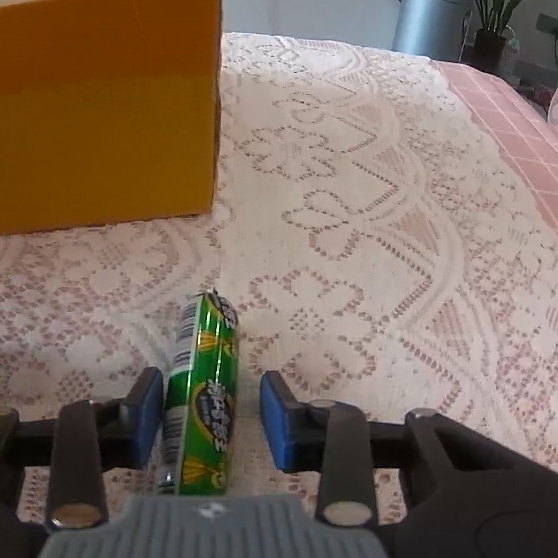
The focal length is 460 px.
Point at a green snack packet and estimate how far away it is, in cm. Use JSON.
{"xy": [201, 395], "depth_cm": 12.6}
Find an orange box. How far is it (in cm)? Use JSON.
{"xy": [46, 91], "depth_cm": 17.3}
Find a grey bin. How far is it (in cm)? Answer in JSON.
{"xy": [434, 19], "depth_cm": 120.6}
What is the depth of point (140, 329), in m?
0.189
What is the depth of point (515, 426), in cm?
15.7
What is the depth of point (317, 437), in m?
0.095
